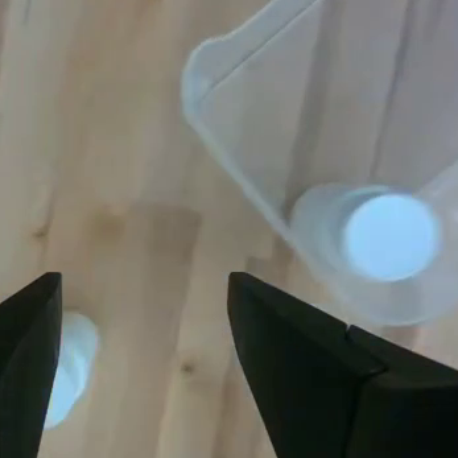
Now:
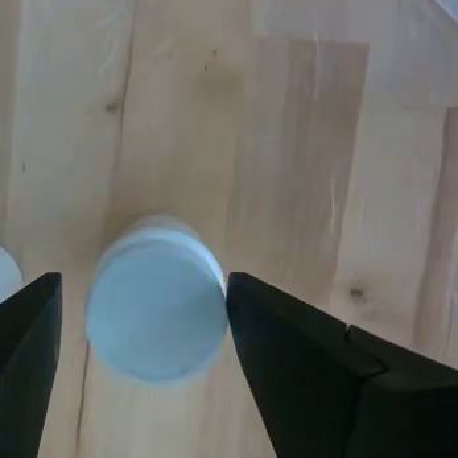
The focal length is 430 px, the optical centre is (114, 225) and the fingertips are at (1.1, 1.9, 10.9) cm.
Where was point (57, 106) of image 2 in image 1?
[3, 230]
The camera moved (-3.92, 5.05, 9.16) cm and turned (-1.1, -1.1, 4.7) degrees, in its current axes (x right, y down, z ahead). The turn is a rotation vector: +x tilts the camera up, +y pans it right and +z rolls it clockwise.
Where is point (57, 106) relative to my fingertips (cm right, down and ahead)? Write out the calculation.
In image 1: (3, 230)
Lens distortion: small
Corrected for the turn = (3, 230) rotated by (1.1, 1.1, -4.7) degrees = (12, 230)
Disparity in y = 230 - 106 = 124 px
Pixels from centre = 230 - 225 = 5 px
Depth = (focal length * move down - pixels from centre * move ahead) / disparity = (430 * 5.05 - 5 * 9.16) / 124 = (2171.5 - 45.8) / 124 = 2125.7 / 124 = 17.1 cm
Right of the camera = (x - centre x) * depth / focal length = (57 - 114) * 17.1 / 430 = -2.3 cm
Down from the camera = (y - centre y) * depth / focal length = (106 - 225) * 17.1 / 430 = -4.7 cm
From the fingertips = (right, down, depth) - fingertips = (-2.3, -4.7, 17.1) - (1.1, 1.9, 10.9) = (-3.4, -6.6, 6.2) cm
Between the fingers? no
